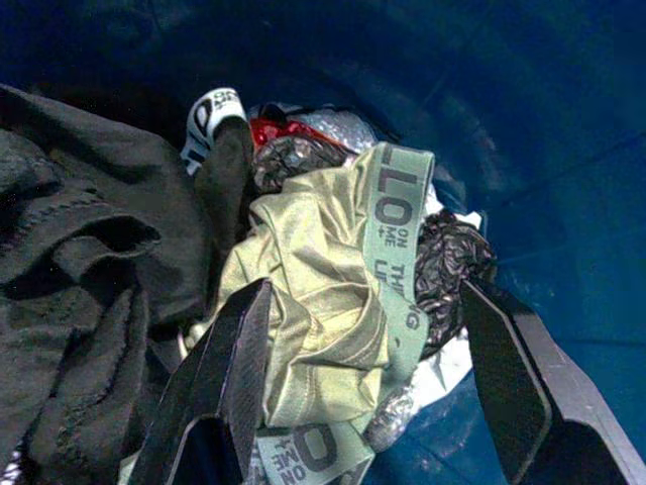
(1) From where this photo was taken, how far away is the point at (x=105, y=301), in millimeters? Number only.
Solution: 148
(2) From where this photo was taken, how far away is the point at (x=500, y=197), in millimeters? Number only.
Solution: 305
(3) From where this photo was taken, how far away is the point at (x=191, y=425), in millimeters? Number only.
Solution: 67
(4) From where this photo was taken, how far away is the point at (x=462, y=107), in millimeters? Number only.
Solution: 296
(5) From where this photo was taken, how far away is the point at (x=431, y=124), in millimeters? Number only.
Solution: 321
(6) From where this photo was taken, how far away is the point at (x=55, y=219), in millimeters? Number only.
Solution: 121
